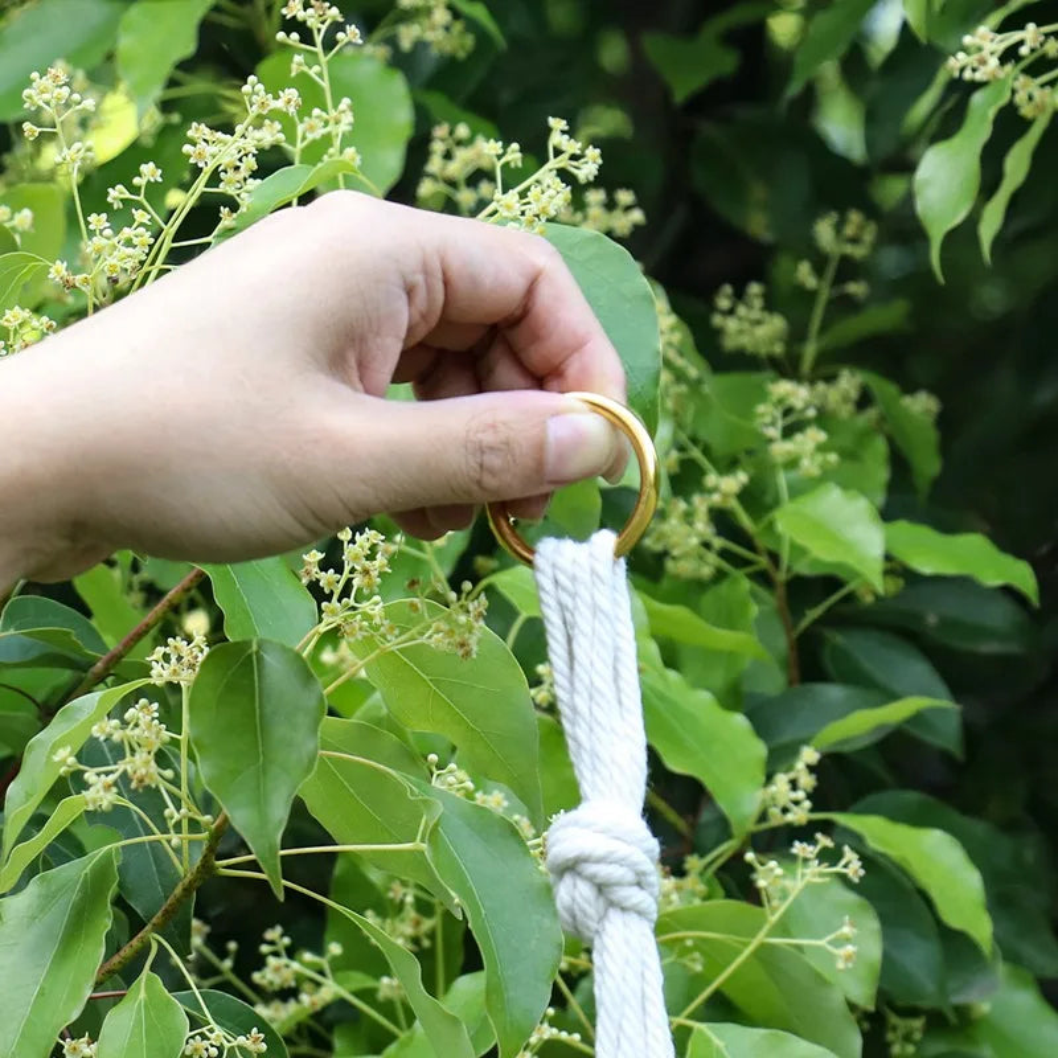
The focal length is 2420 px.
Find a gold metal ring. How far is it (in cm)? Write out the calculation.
Pixel: (644, 483)
Edge pixels: (512, 554), (652, 441)
Apparent size = √((652 - 512)² + (554 - 441)²) = 180 px
True size ≈ 4.4 cm
Distance from the camera = focal length × true size / apparent size = 2420 × 4.4 / 180 = 59.2 cm
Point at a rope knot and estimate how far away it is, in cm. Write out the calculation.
Pixel: (602, 866)
Edge pixels: (594, 938), (601, 800)
Apparent size = √((601 - 594)² + (938 - 800)²) = 138 px
True size ≈ 3.3 cm
Distance from the camera = focal length × true size / apparent size = 2420 × 3.3 / 138 = 57.9 cm
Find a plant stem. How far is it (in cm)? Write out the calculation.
Pixel: (325, 849)
Edge pixels: (217, 862), (421, 844)
Apparent size = √((421 - 217)² + (862 - 844)²) = 205 px
True size ≈ 5.2 cm
Distance from the camera = focal length × true size / apparent size = 2420 × 5.2 / 205 = 61.4 cm
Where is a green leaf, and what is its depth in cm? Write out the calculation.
Pixel: (255, 737)
Edge pixels: (250, 642), (277, 893)
Apparent size = √((277 - 250)² + (893 - 642)²) = 252 px
True size ≈ 5.9 cm
Distance from the camera = focal length × true size / apparent size = 2420 × 5.9 / 252 = 56.7 cm
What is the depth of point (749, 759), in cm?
79.2
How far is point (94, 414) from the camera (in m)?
0.561
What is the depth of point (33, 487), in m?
0.568
